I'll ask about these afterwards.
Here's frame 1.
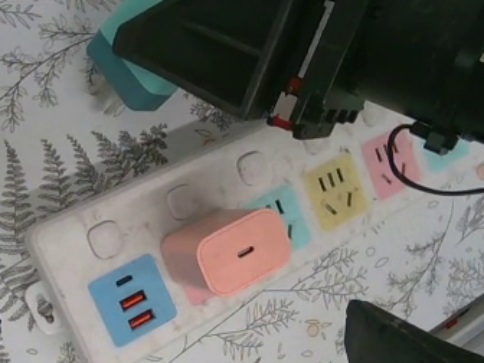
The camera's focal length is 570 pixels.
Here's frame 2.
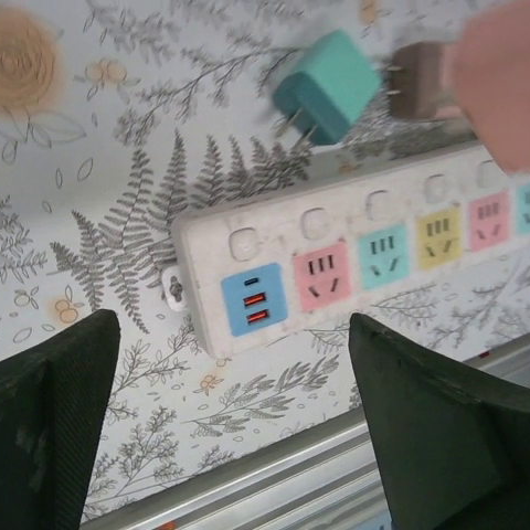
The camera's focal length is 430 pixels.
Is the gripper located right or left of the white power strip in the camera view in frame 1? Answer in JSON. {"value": "right"}
